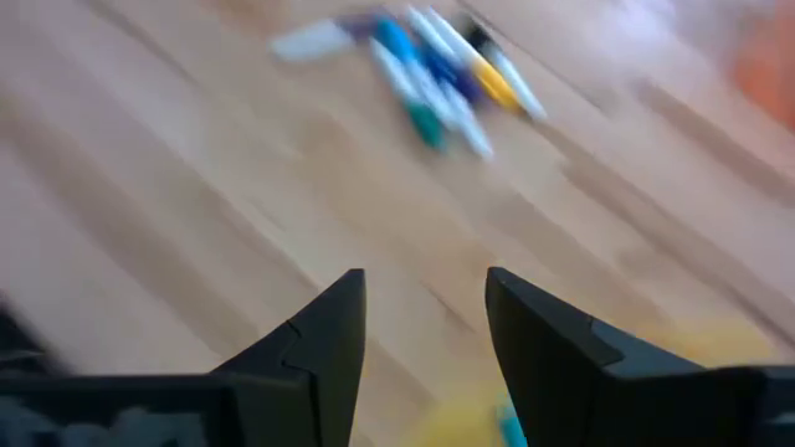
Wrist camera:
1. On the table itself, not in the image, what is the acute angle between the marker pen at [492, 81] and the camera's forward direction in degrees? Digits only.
45
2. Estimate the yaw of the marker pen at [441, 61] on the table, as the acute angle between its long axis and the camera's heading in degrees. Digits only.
38
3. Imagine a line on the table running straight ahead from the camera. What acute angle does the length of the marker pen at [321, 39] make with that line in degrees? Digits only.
68
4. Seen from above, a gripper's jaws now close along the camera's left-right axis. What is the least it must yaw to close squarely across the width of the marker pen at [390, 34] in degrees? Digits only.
36
